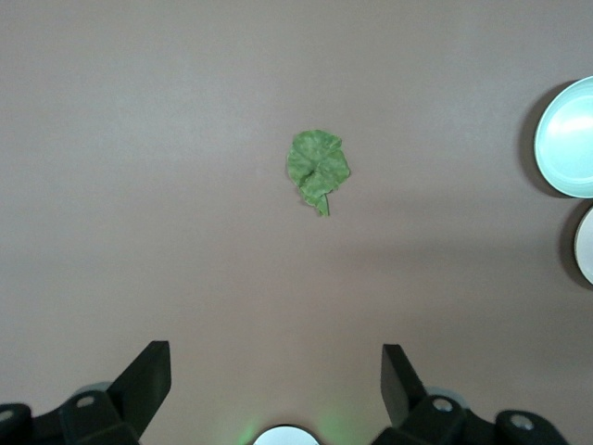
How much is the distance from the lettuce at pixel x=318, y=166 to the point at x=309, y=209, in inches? Straight line: 3.0in.
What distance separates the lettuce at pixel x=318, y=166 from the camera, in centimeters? Estimated at 62.3cm.
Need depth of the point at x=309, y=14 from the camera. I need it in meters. The depth is 0.581m.
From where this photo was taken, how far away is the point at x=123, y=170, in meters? About 0.634m.
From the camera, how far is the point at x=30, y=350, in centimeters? Looks like 70.5cm.
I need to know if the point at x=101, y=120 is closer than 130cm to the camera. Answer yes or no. Yes
